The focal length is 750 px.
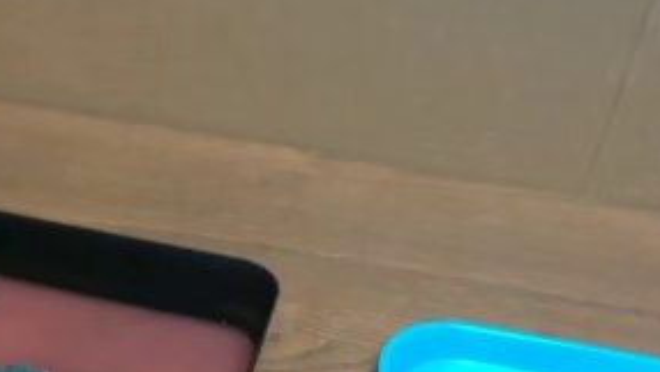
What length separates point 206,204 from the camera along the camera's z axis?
0.514 m

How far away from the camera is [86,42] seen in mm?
614

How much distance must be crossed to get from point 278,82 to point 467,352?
30.1 cm

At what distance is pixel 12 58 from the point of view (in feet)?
2.052

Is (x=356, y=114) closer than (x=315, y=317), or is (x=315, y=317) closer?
(x=315, y=317)

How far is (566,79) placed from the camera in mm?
591

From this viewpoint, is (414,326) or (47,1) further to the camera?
(47,1)

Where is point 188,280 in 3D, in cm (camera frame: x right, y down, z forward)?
(-7.4, 4.9, 38.0)

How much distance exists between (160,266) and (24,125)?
0.276m

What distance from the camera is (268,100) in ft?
2.026

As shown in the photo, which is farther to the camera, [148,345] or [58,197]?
[58,197]

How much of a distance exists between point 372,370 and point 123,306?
13.5 cm

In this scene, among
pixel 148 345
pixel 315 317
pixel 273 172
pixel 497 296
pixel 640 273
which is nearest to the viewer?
pixel 148 345

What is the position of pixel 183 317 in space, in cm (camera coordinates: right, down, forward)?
(-7.8, 6.9, 38.7)

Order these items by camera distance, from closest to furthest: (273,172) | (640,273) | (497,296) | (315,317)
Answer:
(315,317) < (497,296) < (640,273) < (273,172)

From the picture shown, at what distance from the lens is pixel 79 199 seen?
494 mm

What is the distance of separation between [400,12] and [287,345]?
299mm

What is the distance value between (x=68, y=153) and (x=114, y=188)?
0.216ft

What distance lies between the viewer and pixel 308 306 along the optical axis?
42.2 centimetres

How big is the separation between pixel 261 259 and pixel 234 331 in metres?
0.083

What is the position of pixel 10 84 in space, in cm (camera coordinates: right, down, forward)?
(-27.6, -8.8, 63.4)

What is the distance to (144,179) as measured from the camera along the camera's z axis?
533 millimetres

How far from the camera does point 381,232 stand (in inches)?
20.21
